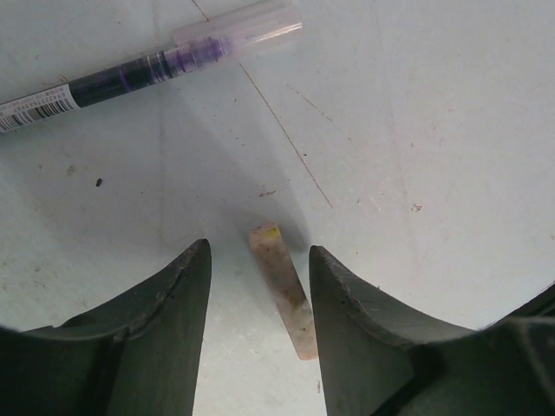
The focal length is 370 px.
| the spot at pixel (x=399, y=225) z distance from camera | 16.0 centimetres |
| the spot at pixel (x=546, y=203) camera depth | 16.6 centimetres |
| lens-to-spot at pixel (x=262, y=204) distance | 15.1 centimetres |
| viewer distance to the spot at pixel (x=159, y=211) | 14.7 centimetres |
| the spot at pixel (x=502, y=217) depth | 16.5 centimetres |
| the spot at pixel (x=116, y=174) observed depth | 14.1 centimetres |
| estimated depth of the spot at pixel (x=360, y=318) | 7.8 centimetres |
